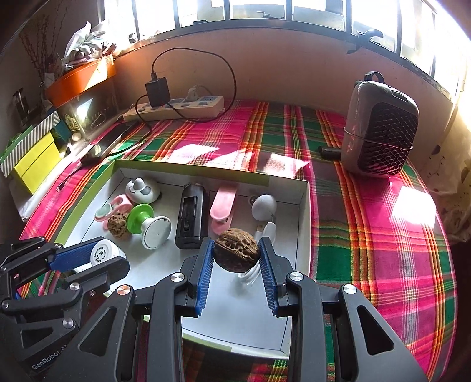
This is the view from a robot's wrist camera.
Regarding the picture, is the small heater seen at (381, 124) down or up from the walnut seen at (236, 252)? up
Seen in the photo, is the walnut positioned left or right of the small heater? left
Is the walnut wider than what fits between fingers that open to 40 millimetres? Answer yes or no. no
